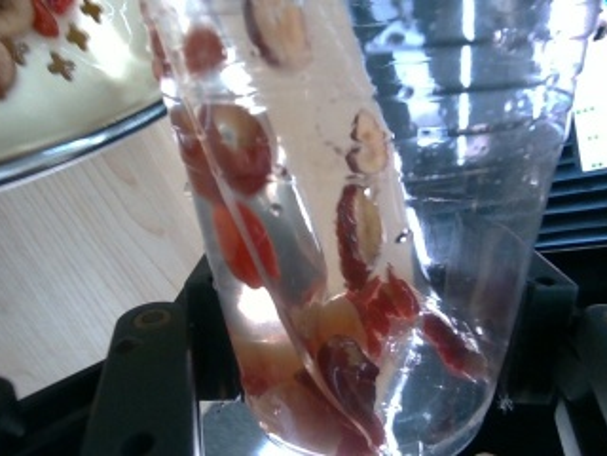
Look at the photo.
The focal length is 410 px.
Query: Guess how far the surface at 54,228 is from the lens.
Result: around 20.0 cm
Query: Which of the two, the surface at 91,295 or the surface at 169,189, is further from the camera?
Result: the surface at 169,189
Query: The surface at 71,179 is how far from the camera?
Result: around 21.0 cm
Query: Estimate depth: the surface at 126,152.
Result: around 23.7 cm
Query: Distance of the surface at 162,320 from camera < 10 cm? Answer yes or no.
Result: yes
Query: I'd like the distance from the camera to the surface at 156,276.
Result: around 24.3 cm
